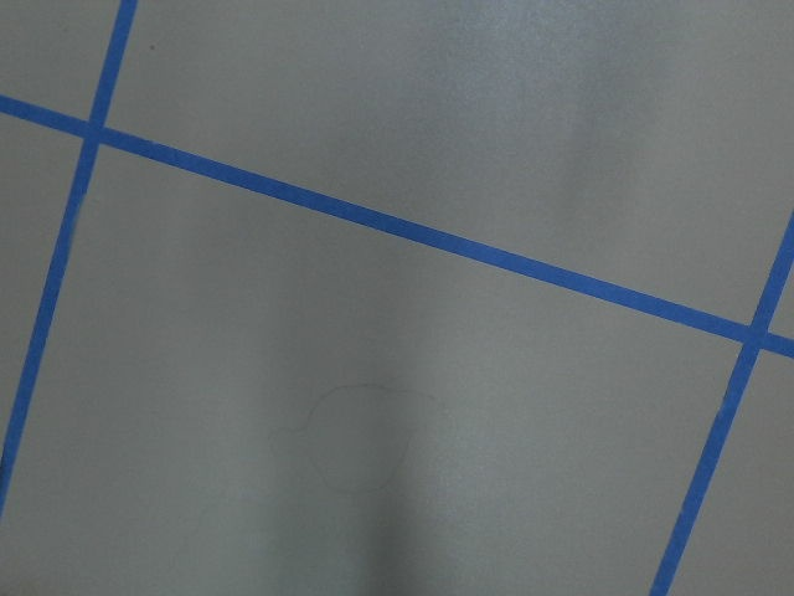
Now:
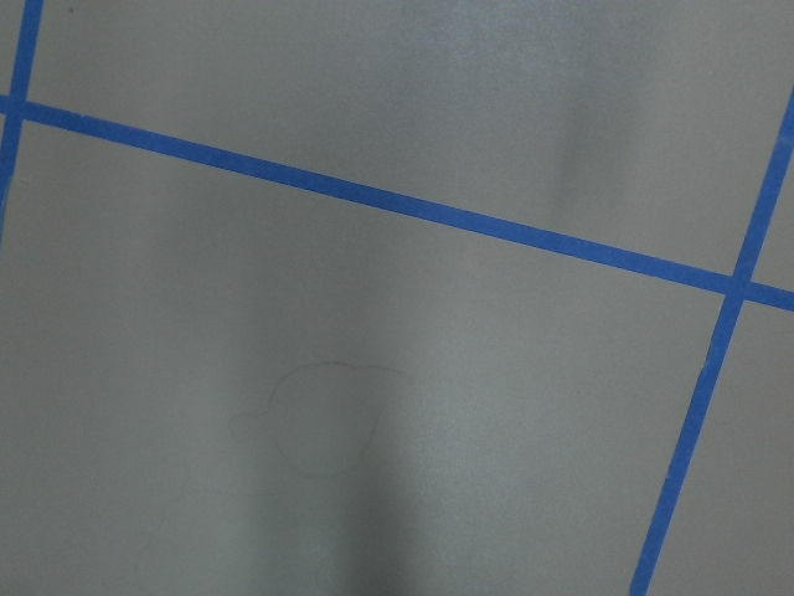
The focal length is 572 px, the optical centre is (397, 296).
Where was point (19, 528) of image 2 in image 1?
[61, 524]
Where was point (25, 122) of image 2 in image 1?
[101, 146]
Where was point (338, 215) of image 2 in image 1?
[384, 248]
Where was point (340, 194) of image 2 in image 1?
[387, 228]
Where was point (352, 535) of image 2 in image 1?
[378, 551]
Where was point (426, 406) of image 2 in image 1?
[455, 431]
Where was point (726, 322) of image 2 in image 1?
[743, 368]
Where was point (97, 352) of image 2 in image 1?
[150, 361]
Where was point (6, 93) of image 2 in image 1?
[86, 118]
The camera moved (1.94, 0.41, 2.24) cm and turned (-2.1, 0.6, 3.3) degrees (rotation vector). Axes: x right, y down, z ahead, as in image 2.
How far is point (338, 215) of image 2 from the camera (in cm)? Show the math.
Match in image 1: (384, 248)
Lens distortion: small
Corrected for the turn = (384, 248) rotated by (2.1, -0.6, -3.3) degrees = (375, 228)
Parallax in x = 375 − 338 = 37 px
Pixels from centre = 375 − 397 = -22 px
Depth = (focal length × move right − pixels from centre × move ahead) / parallax = (572 × 1.94 − (-22) × 2.24) / 37 = (1109.68 − (-49.28)) / 37 = 1158.96 / 37 = 31.3 cm
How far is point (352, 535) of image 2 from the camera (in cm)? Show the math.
Match in image 1: (378, 551)
Lens distortion: small
Corrected for the turn = (378, 551) rotated by (2.1, -0.6, -3.3) degrees = (386, 527)
Parallax in x = 386 − 352 = 34 px
Pixels from centre = 386 − 397 = -11 px
Depth = (focal length × move right − pixels from centre × move ahead) / parallax = (572 × 1.94 − (-11) × 2.24) / 34 = (1109.68 − (-24.64)) / 34 = 1134.32 / 34 = 33.4 cm
